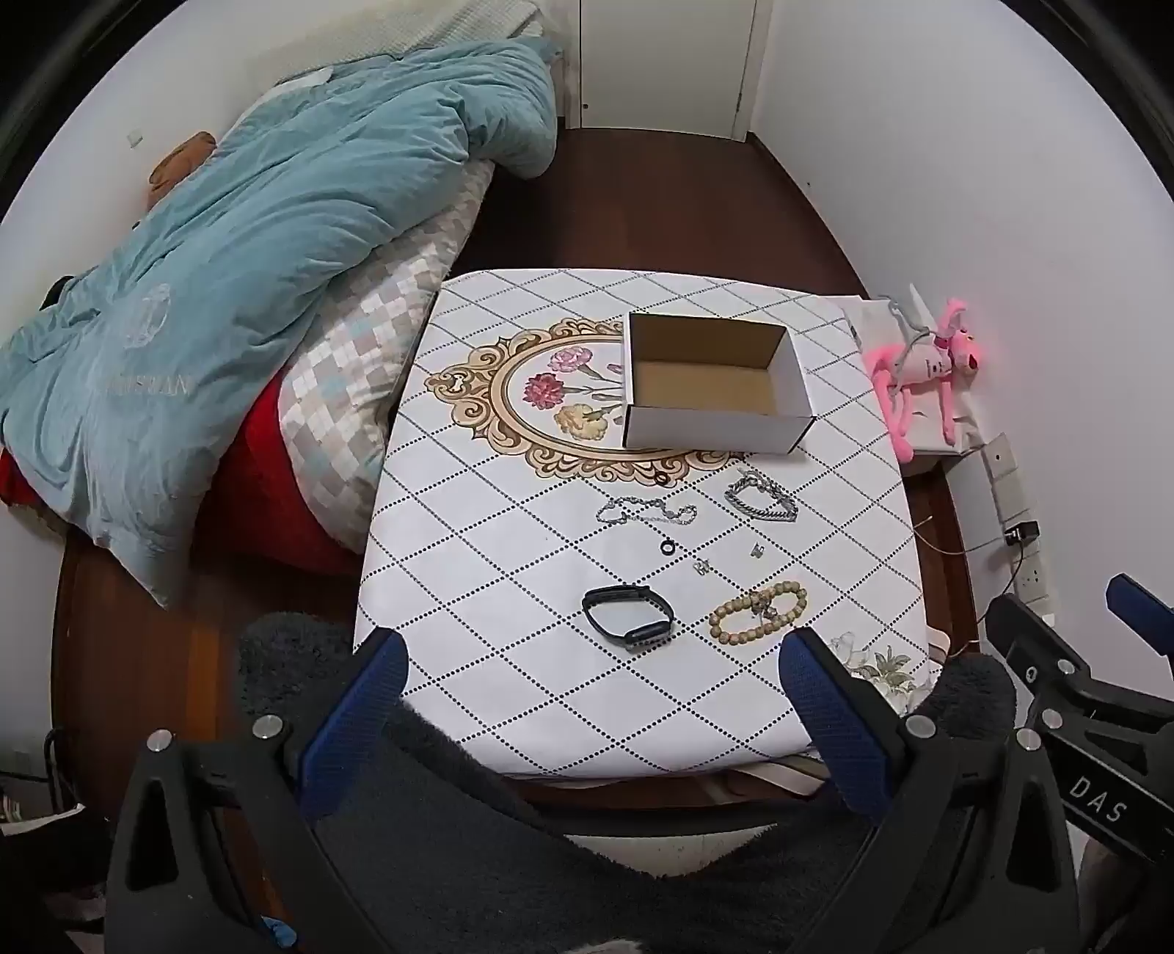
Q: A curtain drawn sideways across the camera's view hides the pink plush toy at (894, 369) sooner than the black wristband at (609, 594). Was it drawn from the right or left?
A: right
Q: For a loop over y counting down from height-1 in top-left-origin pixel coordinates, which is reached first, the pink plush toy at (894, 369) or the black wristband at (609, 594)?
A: the black wristband
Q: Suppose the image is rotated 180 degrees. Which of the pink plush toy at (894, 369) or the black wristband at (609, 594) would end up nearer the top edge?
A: the black wristband
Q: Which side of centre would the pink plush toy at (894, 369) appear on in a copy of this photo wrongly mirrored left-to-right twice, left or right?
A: right
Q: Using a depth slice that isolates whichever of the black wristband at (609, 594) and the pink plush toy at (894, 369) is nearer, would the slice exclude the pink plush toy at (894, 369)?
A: yes
